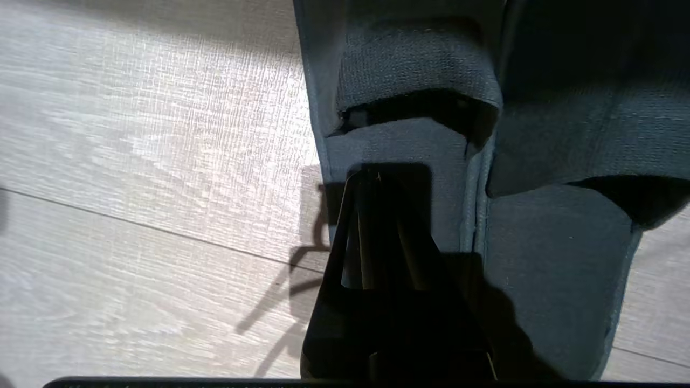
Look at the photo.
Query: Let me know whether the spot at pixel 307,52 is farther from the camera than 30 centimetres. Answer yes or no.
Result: No.
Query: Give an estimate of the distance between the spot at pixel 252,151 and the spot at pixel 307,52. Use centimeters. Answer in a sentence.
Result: It comes to 6.5 centimetres.
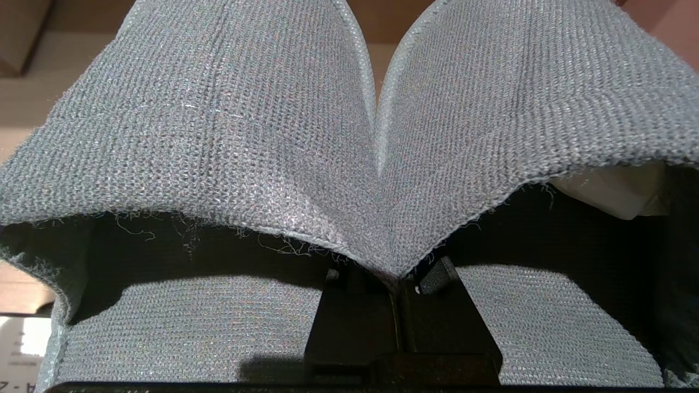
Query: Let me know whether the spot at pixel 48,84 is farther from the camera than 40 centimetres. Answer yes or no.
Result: Yes.
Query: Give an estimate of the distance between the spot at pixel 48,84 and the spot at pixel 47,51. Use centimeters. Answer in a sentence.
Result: It comes to 9.3 centimetres.
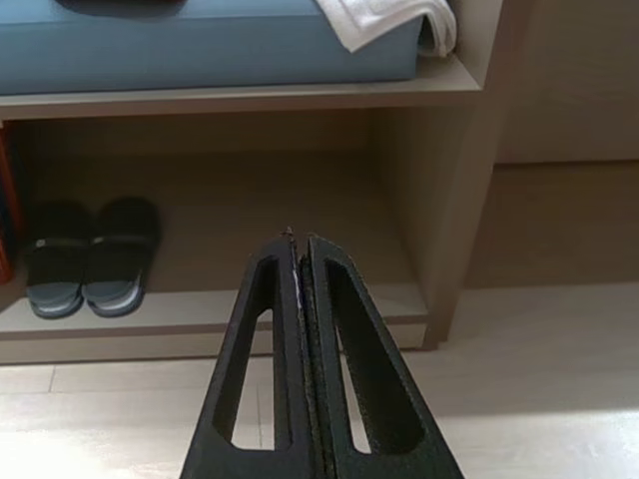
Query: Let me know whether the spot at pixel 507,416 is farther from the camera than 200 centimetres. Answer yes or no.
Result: No.
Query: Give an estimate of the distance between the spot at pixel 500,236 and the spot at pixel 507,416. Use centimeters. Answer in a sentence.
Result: It comes to 42.5 centimetres.
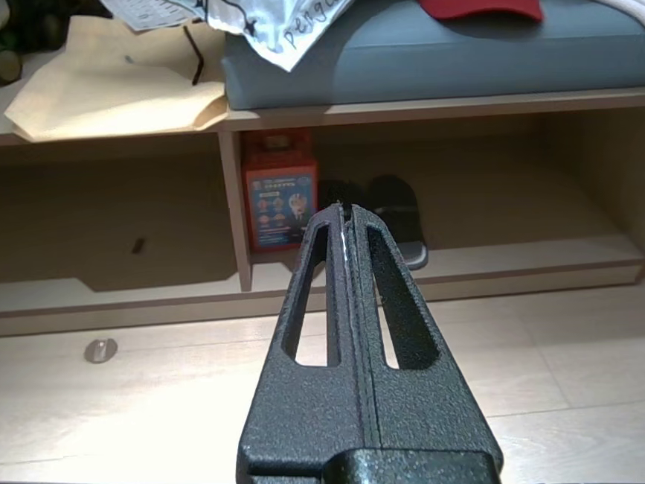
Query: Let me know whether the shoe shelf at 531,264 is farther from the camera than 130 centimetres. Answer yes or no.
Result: No.
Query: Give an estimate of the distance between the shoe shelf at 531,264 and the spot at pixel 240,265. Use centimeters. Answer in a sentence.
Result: It comes to 56.5 centimetres.
